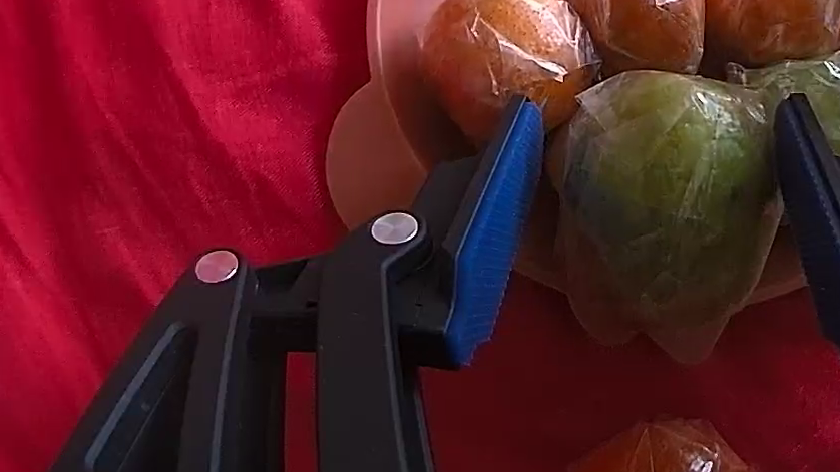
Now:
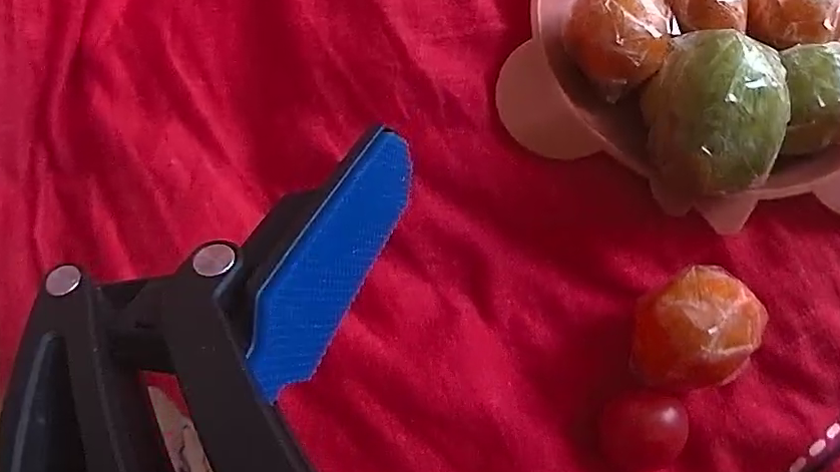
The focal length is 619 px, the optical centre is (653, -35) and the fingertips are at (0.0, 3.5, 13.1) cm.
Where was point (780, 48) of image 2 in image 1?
[759, 68]
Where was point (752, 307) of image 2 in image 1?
out of view
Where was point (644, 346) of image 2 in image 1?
out of view
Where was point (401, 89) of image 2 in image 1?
[198, 172]
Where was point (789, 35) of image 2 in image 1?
[771, 44]
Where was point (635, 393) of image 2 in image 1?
out of view
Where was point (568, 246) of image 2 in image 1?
[459, 396]
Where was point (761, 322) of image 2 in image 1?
out of view
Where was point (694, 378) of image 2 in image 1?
out of view
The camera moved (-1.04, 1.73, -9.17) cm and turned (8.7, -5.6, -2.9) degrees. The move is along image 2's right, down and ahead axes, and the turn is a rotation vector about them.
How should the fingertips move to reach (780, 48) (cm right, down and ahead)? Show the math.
Match in image 1: (759, 68)
Lens distortion: small
With the camera's turn undone = (759, 68) rotated by (-8.7, 5.6, 2.9) degrees = (820, 179)
Disparity in y = 179 - 48 = 131 px
Pixels from centre = 179 - (-35) = 214 px
Depth = (focal length × move down - pixels from centre × move ahead) / disparity = (619 × 1.73 - 214 × (-9.17)) / 131 = (1070.87 - (-1962.38)) / 131 = 3033.25 / 131 = 23.2 cm
Right of the camera = (x - centre x) × depth / focal length = (780 - 653) × 23.2 / 619 = 4.8 cm
Down from the camera = (y - centre y) × depth / focal length = (48 - (-35)) × 23.2 / 619 = 3.1 cm
Offset = (right, down, depth) - fingertips = (4.8, 3.1, 23.2) - (0.0, 3.5, 13.1) = (4.8, -0.4, 10.1) cm
Between the fingers? no
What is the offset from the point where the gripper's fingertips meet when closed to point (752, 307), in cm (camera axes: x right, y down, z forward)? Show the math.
Match in image 1: out of view, so can't triangulate
Estimated depth ≈ 16.8 cm
Right of the camera ≈ 3.1 cm
Down from the camera ≈ 10.5 cm
Offset = (right, down, depth) - fingertips = (3.1, 10.5, 16.8) - (0.0, 3.5, 13.1) = (3.1, 7.0, 3.7) cm
Between the fingers? no
